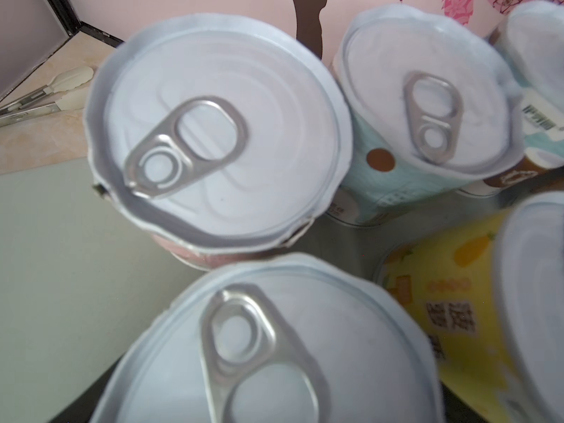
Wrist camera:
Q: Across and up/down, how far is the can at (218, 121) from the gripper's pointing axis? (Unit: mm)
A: 12 millimetres left, 76 millimetres up.
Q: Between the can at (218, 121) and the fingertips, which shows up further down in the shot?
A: The fingertips.
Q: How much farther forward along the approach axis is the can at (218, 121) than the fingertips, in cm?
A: 0.9 centimetres.
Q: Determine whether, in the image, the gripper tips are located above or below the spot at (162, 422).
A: Above.
